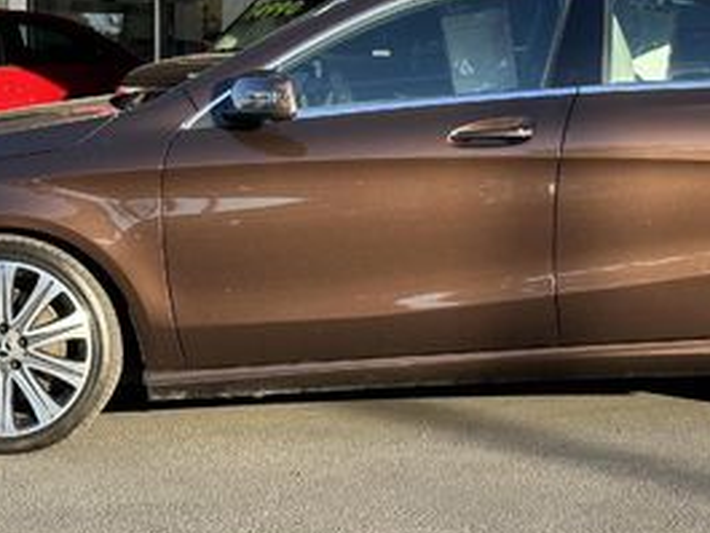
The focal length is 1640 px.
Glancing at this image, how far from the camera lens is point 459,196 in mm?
5290

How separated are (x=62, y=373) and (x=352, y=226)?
1.06m

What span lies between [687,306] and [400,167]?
40.9 inches

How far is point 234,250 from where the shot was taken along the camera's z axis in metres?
5.35

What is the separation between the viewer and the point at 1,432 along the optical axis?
17.9 feet

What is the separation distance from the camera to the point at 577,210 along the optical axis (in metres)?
5.27

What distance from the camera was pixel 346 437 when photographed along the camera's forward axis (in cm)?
557

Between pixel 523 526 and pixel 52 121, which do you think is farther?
pixel 52 121

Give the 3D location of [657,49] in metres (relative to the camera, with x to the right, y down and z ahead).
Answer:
(1.01, -0.72, 5.40)

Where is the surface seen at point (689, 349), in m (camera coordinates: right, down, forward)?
(1.10, 0.27, 5.34)

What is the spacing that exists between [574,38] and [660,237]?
719 millimetres

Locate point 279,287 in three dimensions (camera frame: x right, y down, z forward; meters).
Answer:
(-0.24, 0.07, 5.36)

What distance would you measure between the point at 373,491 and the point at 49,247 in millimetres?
1355

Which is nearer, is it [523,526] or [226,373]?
[523,526]

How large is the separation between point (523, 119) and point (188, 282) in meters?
1.21

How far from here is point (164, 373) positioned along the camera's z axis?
5.47 m

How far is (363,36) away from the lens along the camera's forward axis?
5.49 m

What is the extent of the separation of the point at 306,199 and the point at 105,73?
940 cm

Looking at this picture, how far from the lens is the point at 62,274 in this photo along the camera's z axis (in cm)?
541

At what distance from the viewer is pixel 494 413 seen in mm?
5786
